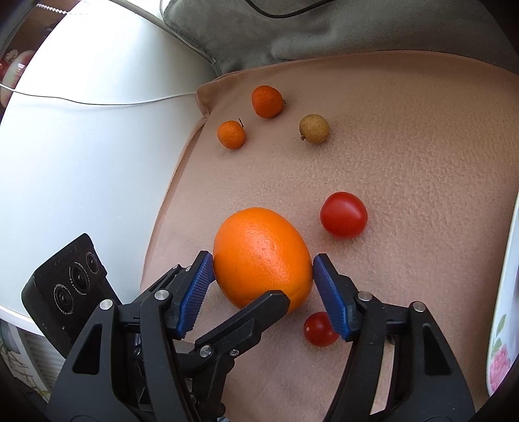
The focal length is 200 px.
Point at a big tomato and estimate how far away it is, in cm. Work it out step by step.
Pixel: (343, 214)
Opposite edges: (330, 234), (358, 197)
Span in the image = √((358 - 330)² + (234 - 197)²) = 46 px
Real span ≈ 3.0 cm
Depth = focal length × real span / span in the image = 200 × 3.0 / 46 = 13.0 cm
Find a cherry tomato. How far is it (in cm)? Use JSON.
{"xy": [319, 329], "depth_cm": 10.3}
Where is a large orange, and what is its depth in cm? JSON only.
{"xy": [259, 246], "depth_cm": 10.7}
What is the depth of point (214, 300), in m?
0.194
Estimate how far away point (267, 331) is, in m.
0.146
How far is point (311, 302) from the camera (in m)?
0.134
